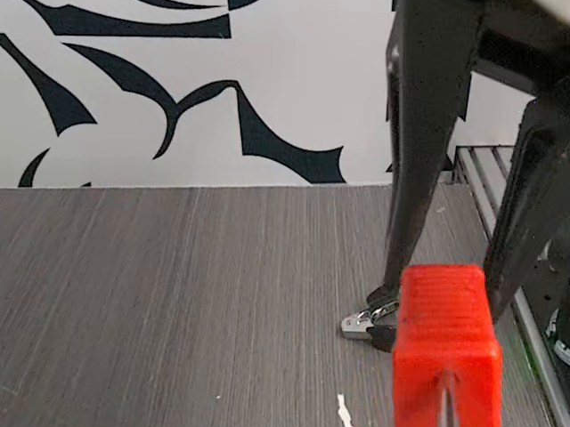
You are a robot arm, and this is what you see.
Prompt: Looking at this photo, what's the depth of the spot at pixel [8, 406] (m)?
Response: 0.481

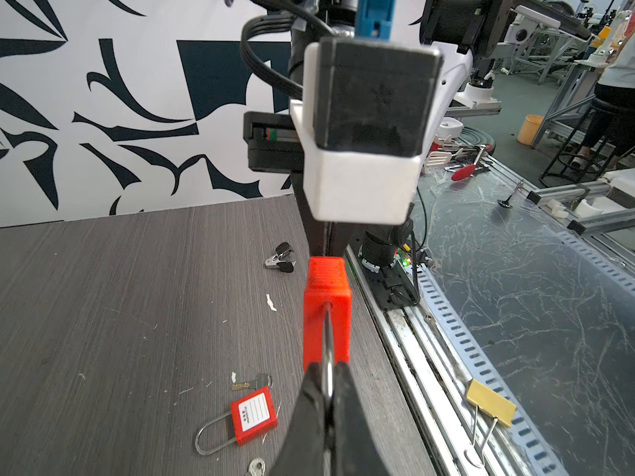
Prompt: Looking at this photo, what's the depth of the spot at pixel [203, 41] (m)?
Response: 0.488

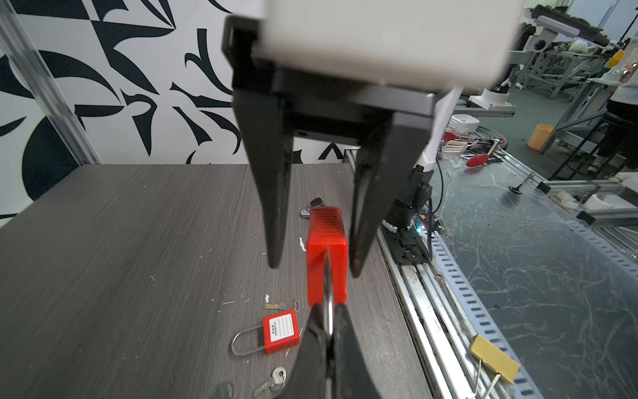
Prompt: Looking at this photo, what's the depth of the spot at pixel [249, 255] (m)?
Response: 0.409

